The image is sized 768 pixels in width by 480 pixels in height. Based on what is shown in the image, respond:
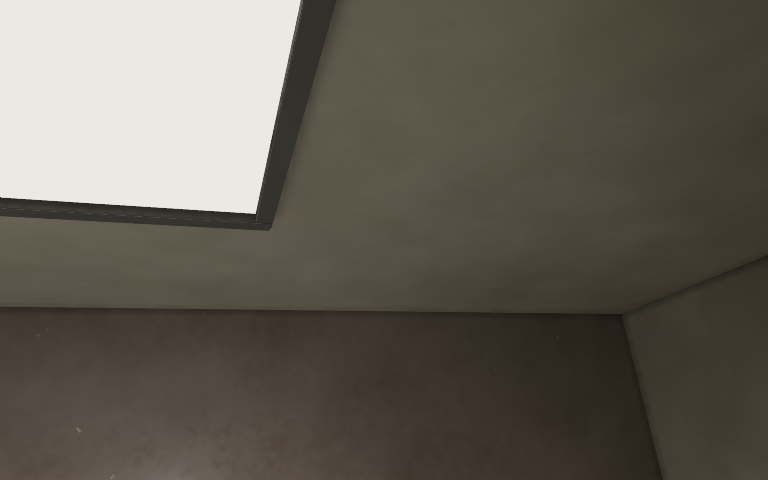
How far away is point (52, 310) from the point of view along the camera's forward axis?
2234mm

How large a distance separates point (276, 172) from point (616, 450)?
237.1 centimetres

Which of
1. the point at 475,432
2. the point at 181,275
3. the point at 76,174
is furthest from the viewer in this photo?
the point at 475,432

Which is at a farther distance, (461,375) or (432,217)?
(461,375)

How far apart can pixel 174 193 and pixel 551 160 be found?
989 millimetres

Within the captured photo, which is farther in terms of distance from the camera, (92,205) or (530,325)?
(530,325)

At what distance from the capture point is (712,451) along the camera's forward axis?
250.4cm

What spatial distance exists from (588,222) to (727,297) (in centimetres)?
112.2

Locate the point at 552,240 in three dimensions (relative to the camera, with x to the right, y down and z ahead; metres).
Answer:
(0.607, 0.002, 1.965)

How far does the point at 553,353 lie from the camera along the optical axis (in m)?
2.862

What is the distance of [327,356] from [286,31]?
1805 mm

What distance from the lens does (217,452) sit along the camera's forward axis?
7.248ft

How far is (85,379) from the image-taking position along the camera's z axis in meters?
2.171

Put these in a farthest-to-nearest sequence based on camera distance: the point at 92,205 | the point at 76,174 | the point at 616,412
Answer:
1. the point at 616,412
2. the point at 92,205
3. the point at 76,174

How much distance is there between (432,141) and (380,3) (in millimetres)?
445

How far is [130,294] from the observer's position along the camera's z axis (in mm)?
2165

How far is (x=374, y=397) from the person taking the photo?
97.98 inches

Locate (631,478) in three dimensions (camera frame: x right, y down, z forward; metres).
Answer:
(1.232, 1.187, 2.713)

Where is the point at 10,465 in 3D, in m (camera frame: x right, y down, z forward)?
(-1.365, 0.824, 1.991)

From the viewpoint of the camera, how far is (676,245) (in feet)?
6.926

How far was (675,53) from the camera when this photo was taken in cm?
108.0

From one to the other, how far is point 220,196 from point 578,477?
2.209 meters

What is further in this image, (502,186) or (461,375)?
(461,375)
